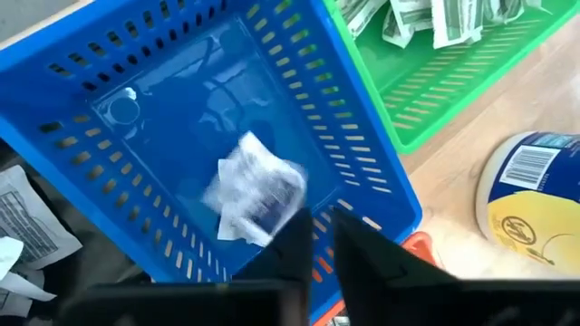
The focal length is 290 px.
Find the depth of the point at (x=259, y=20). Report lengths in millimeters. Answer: 145 mm
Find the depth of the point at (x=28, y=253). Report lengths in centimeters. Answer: 13.5 cm
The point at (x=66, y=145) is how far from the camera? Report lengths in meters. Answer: 0.105 m
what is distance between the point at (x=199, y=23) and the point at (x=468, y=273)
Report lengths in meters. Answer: 0.294 m
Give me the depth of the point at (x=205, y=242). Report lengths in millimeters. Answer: 166 mm
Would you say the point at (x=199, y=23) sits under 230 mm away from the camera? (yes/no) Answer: yes
